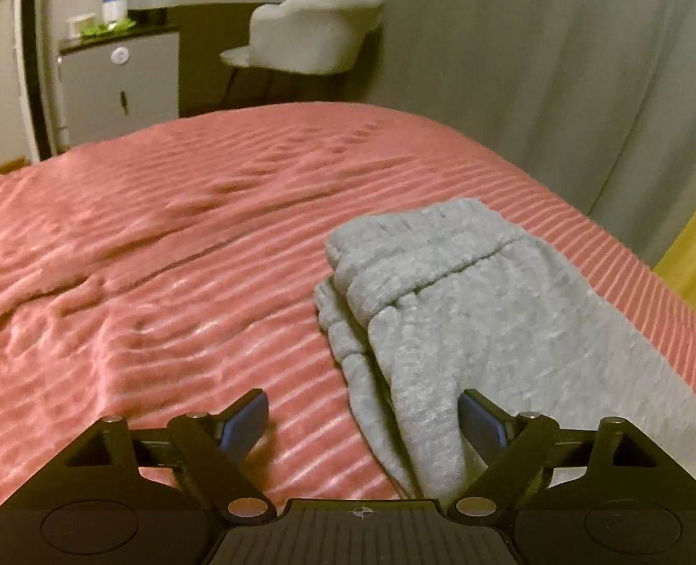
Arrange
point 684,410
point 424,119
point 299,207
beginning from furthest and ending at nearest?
point 424,119, point 299,207, point 684,410

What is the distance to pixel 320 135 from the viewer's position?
0.47m

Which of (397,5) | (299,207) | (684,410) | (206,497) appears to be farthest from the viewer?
(397,5)

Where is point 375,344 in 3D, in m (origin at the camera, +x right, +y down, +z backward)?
(0.014, 0.032, -0.199)

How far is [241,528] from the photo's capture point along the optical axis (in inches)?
2.12

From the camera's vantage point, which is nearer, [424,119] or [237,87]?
[424,119]

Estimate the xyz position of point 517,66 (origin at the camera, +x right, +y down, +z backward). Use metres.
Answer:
(0.531, -0.698, -1.021)

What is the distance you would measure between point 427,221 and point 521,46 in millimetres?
1132

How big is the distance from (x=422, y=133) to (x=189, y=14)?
3.892ft

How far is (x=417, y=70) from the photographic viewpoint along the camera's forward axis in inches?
51.69

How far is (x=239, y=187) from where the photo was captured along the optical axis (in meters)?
0.35

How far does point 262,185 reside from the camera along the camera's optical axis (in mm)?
360

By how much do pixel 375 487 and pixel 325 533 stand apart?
0.425 feet

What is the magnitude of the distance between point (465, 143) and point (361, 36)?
3.319ft

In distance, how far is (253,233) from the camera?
30.3 cm

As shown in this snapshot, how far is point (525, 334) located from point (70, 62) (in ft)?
5.05

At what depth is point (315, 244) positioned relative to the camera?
30.2cm

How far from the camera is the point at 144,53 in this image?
1098mm

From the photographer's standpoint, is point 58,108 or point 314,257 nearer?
point 314,257

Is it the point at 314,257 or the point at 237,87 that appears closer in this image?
the point at 314,257

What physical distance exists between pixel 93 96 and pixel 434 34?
1.27 meters

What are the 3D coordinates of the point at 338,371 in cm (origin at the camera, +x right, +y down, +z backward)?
(-0.5, 5.0, -21.6)

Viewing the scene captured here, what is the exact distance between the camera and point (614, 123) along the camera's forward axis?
0.86m
